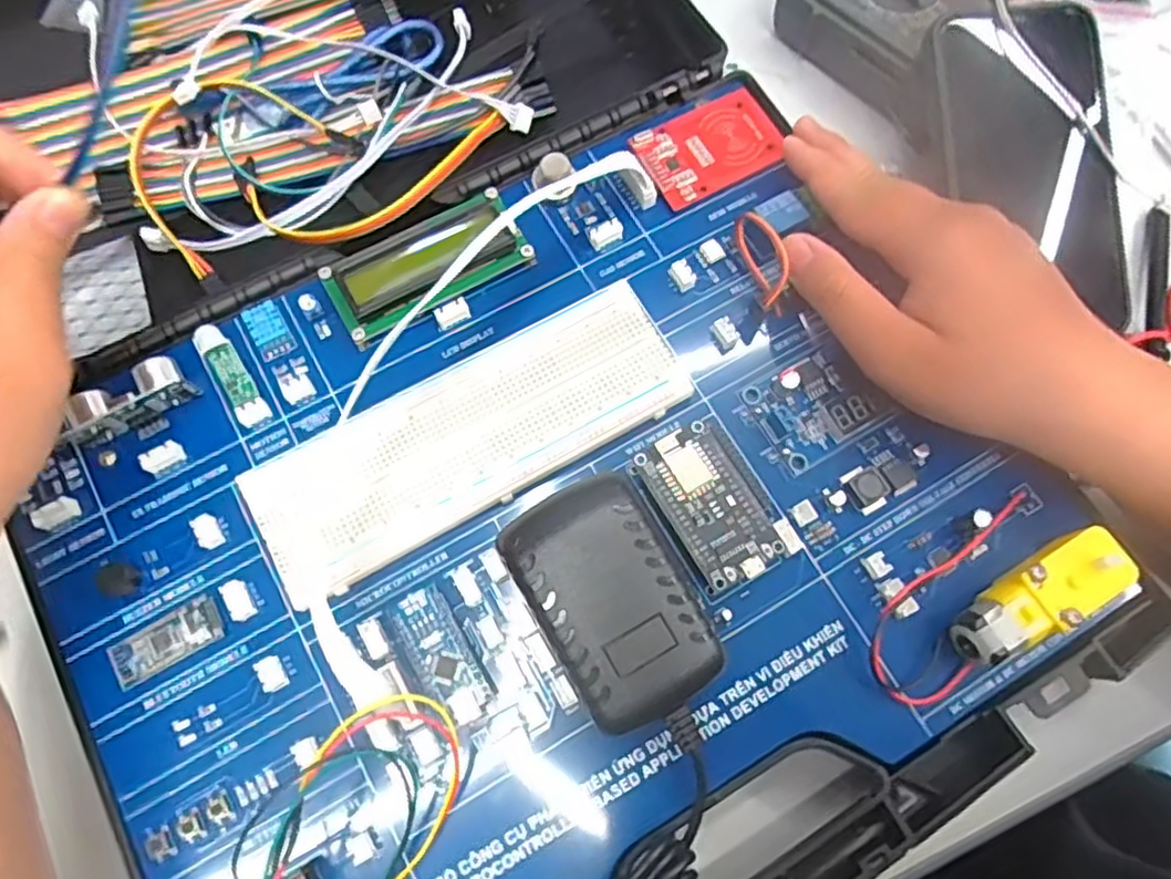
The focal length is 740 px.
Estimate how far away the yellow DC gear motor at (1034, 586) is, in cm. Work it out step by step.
Edges: (953, 647), (1126, 552)
Physical span: about 6.8 cm
Span in the image = sqrt((1126 - 953)^2 + (647 - 552)^2) = 197 px
Distance from the camera = focal length * physical span / span in the image = 740 * 6.8 / 197 = 25.5 cm
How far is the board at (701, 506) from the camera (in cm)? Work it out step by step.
Edges: (669, 432), (759, 575)
Physical span: about 6.2 cm
Span in the image = sqrt((759 - 669)^2 + (575 - 432)^2) = 169 px
Distance from the camera = focal length * physical span / span in the image = 740 * 6.2 / 169 = 27.1 cm
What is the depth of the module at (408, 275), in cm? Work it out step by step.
Edges: (343, 322), (516, 229)
Physical span: about 7.9 cm
Span in the image = sqrt((516 - 343)^2 + (322 - 229)^2) = 196 px
Distance from the camera = focal length * physical span / span in the image = 740 * 7.9 / 196 = 29.8 cm
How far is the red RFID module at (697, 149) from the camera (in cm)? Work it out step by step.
Edges: (650, 178), (771, 120)
Physical span: about 5.8 cm
Span in the image = sqrt((771 - 650)^2 + (178 - 120)^2) = 134 px
Distance from the camera = focal length * physical span / span in the image = 740 * 5.8 / 134 = 32.0 cm
